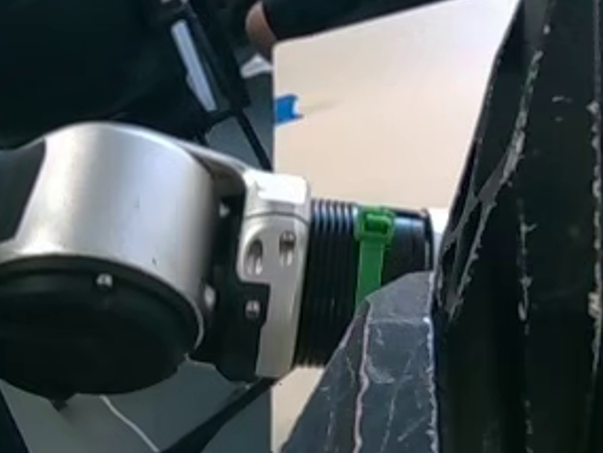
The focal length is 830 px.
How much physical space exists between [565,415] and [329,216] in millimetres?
203

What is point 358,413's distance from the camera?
0.066 meters

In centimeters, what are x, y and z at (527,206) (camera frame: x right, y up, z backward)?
(1.8, 0.2, -6.6)

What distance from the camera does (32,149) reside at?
26.9cm

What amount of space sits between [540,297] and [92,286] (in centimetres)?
19.2

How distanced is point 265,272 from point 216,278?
0.016 m

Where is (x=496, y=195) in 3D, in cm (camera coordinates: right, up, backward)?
(1.6, 0.2, -6.8)

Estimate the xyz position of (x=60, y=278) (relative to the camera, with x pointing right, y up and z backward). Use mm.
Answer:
(-64, -14, -243)

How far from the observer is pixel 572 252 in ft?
0.217

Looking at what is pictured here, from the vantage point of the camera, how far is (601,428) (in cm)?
7.0

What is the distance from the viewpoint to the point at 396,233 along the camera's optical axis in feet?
0.886

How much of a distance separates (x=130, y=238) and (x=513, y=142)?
192mm

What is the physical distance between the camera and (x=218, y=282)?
0.266 metres

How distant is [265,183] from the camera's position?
0.909 feet

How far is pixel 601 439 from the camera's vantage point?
0.228 ft

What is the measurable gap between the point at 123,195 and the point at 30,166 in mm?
31

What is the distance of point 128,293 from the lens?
246 mm

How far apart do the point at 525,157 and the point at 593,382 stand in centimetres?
2.1
